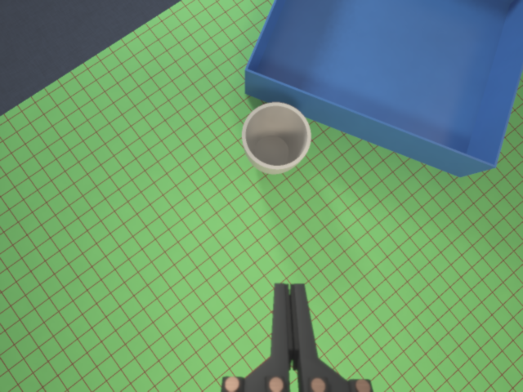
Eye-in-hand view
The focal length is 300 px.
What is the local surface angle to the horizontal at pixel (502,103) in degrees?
90°
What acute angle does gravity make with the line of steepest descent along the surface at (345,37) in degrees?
90°
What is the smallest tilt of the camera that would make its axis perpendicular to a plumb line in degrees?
82°
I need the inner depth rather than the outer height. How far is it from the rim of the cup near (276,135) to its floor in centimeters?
6 cm
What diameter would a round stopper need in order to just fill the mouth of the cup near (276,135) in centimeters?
6 cm
